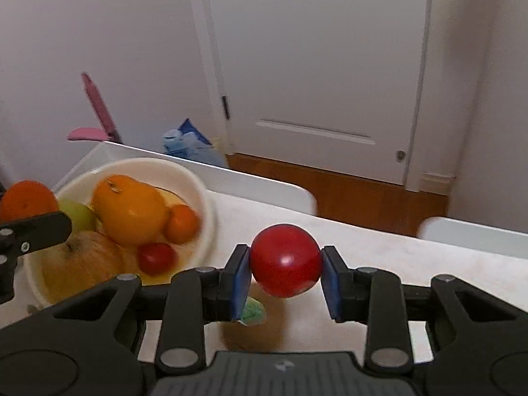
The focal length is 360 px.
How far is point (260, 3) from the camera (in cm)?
113.4
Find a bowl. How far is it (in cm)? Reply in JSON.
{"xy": [167, 176], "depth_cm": 37.6}
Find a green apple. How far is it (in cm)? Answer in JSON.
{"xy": [81, 217], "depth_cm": 30.2}
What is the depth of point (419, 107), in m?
1.161
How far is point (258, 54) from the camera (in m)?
1.272
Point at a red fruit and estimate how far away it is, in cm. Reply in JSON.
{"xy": [284, 263], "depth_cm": 12.5}
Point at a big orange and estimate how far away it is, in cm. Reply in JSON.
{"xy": [132, 210], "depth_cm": 27.6}
